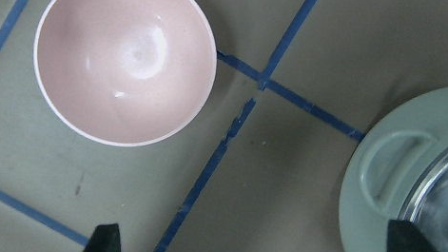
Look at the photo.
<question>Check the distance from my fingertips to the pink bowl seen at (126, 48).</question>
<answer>0.315 m from the fingertips.</answer>
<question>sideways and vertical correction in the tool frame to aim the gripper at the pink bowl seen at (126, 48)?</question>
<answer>Shift 0.104 m left and 0.055 m up.</answer>
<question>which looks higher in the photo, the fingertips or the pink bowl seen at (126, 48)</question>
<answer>The pink bowl seen at (126, 48) is higher in the photo.</answer>
